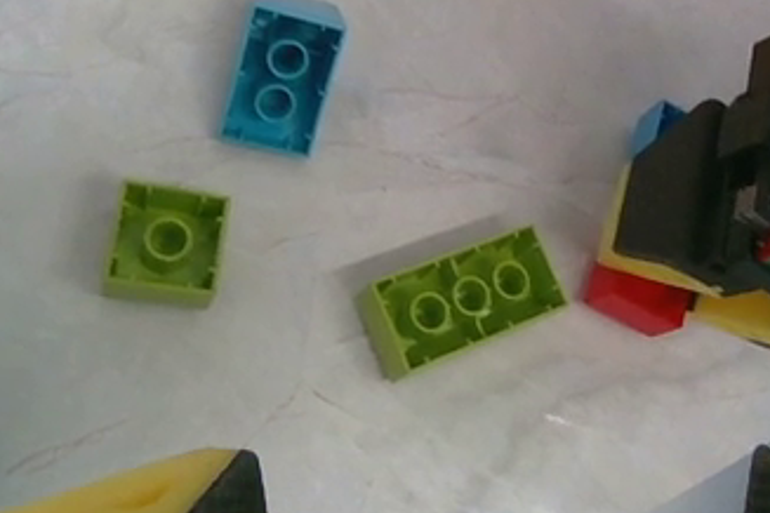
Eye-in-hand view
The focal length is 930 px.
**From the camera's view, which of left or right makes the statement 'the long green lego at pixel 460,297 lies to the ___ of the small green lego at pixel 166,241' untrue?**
left

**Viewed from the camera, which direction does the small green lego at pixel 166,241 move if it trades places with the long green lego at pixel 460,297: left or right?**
right

